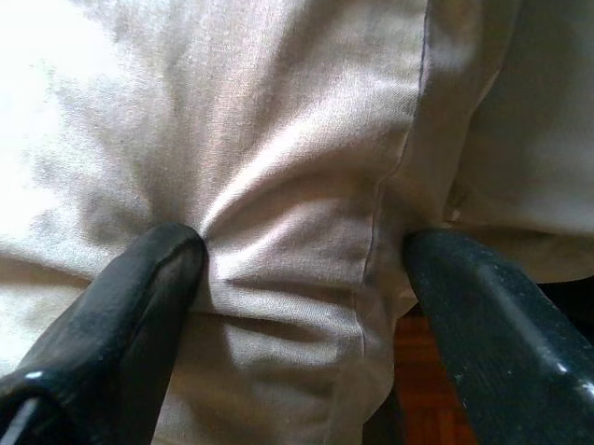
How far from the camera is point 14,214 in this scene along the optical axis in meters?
0.09

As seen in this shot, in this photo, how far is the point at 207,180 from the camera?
9.3cm

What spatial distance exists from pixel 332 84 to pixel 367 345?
6.7 centimetres

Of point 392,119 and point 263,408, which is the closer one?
point 392,119

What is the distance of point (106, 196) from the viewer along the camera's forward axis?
0.09m

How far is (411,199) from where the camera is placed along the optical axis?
0.10m

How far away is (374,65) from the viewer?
3.12 inches

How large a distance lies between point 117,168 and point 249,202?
1.30 inches

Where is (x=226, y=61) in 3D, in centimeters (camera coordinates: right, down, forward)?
(-1.6, -3.6, 8.3)

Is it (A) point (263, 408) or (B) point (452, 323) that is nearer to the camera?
(B) point (452, 323)

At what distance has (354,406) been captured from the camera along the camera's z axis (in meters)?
0.11

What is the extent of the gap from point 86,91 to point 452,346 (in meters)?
0.10

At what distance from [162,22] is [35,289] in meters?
0.07

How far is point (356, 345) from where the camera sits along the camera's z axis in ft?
0.33

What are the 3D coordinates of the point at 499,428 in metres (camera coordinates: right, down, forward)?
(0.035, 0.035, 0.064)

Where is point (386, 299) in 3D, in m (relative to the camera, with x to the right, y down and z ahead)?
(0.025, 0.022, 0.104)

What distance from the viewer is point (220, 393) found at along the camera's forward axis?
98 millimetres

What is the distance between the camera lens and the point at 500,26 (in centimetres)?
9.2

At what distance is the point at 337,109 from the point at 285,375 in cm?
6.8
